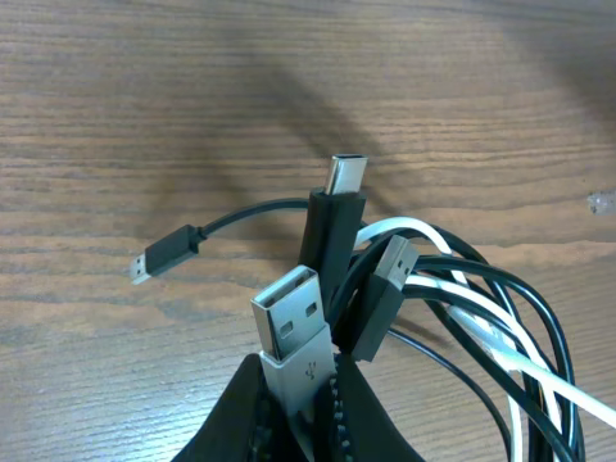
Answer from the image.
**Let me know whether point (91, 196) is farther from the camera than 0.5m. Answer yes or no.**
no

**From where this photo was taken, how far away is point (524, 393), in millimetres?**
137mm

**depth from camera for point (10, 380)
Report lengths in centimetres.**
20.6cm

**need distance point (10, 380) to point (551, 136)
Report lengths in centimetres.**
37.8cm

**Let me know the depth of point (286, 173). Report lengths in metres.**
0.258m

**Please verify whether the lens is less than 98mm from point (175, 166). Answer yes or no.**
no

